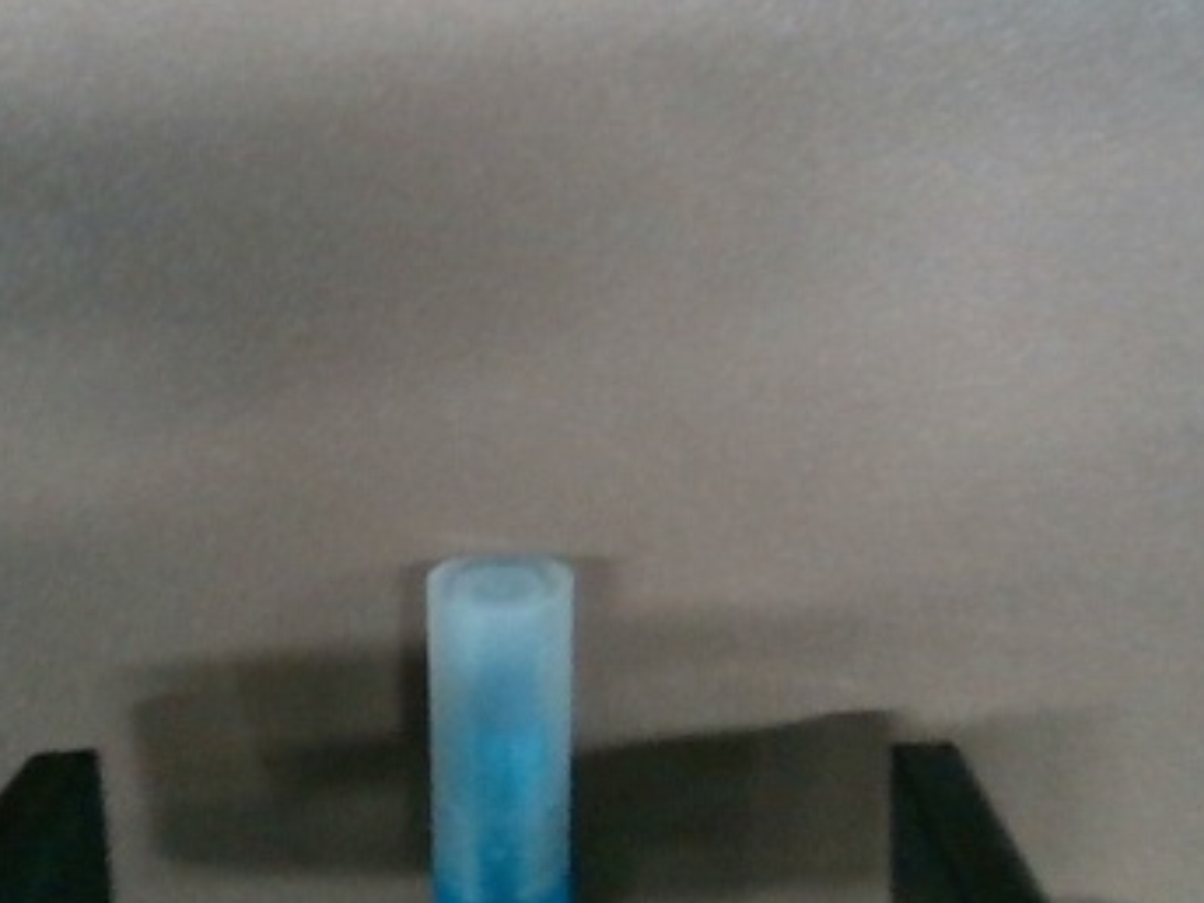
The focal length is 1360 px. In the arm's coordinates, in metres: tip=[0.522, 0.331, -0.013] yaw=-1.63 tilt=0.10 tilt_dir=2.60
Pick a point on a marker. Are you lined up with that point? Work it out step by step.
Marker: at (502, 831)
Where the gripper would land: (500, 771)
Error right in the picture ≈ 0.003 m
Error up in the picture ≈ 0.004 m
Picture right, in the arm's axes = (cos(yaw), sin(yaw)) = (cos(-1.63), sin(-1.63)) = (-0.059, -0.998)
Picture up, in the arm's axes = (-sin(yaw), cos(yaw)) = (0.998, -0.059)
Move = error right × picture right + error up × picture up = 0.003 × (-0.059, -0.998) + 0.004 × (0.998, -0.059) = (0.004, -0.003) m
New position = tip + move = (0.522, 0.331) + (0.004, -0.003) = (0.526, 0.328) m
Distance to move = √(0.004² + (-0.003)²) = 0.005 m
Lined up (within 0.02 m)? 0.005 < 0.02, so yes
